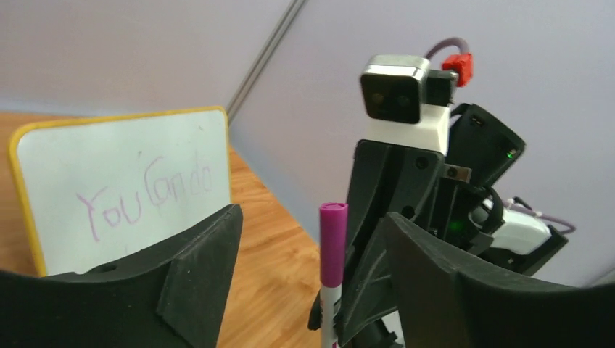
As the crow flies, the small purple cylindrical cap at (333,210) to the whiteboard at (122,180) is 34.7 cm.
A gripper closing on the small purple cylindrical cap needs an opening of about 1.1 cm.
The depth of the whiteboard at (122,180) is 38.2 cm.
